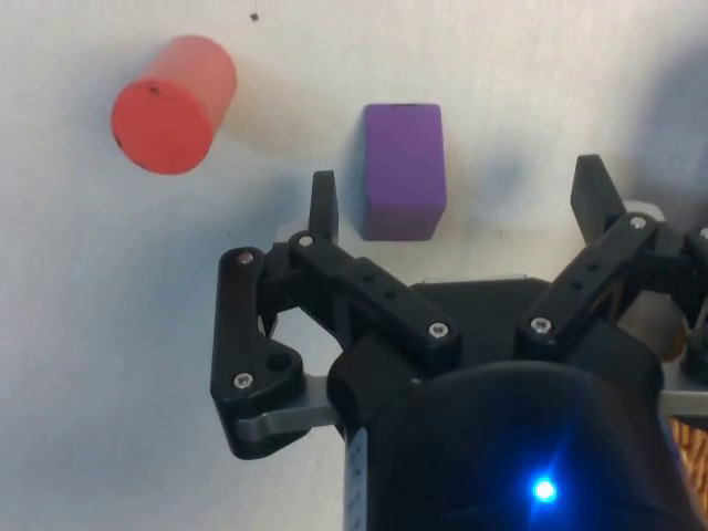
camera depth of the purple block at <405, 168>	24.5 cm
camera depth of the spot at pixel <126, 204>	27.1 cm
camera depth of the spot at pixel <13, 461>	34.0 cm
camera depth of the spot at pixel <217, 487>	35.5 cm
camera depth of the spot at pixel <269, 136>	25.9 cm
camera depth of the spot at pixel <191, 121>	19.4 cm
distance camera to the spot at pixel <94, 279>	28.8 cm
